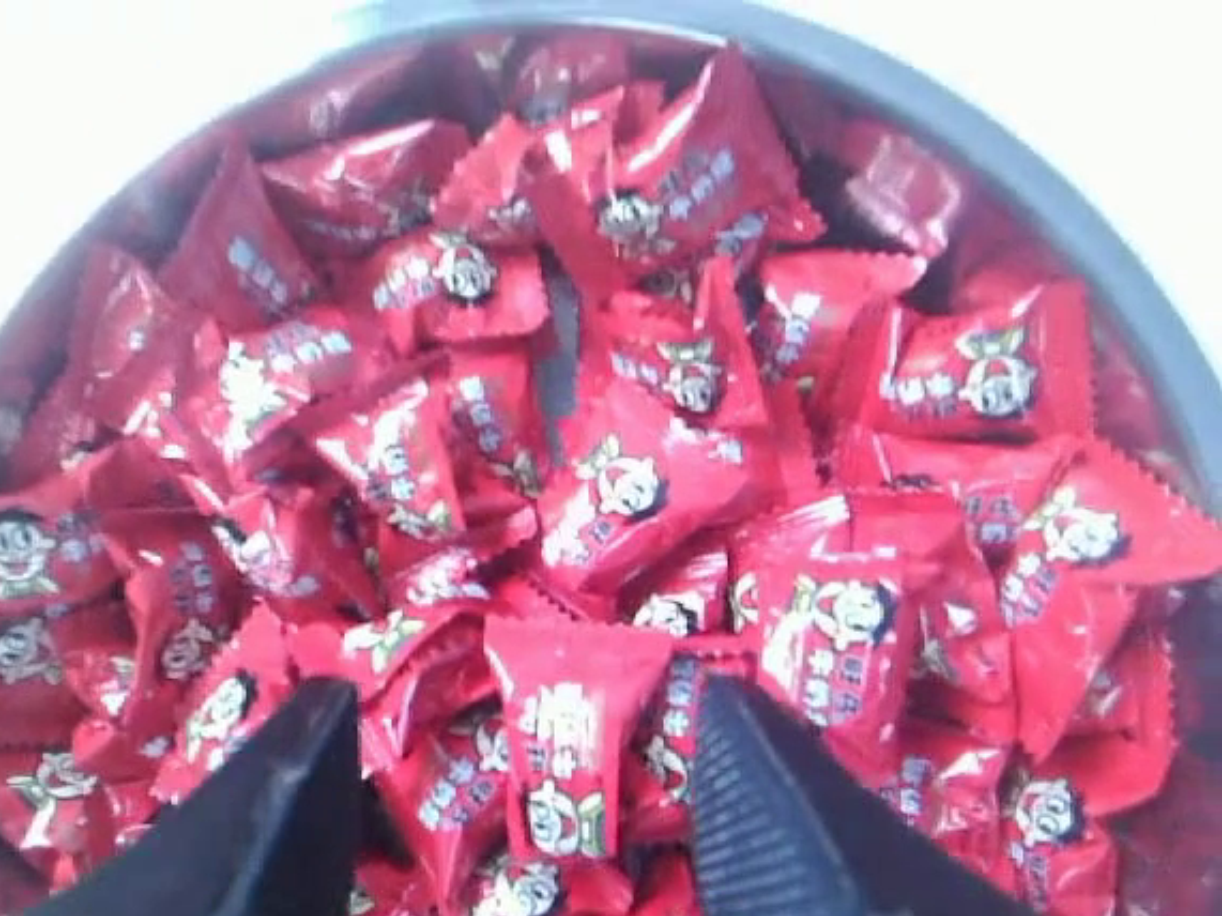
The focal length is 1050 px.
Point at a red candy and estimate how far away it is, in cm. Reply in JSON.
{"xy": [576, 679], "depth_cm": 16.9}
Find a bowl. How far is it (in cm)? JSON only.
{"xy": [949, 172], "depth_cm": 17.4}
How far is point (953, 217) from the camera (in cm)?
18.1
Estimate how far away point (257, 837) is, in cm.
8.1
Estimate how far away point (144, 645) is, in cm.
18.7
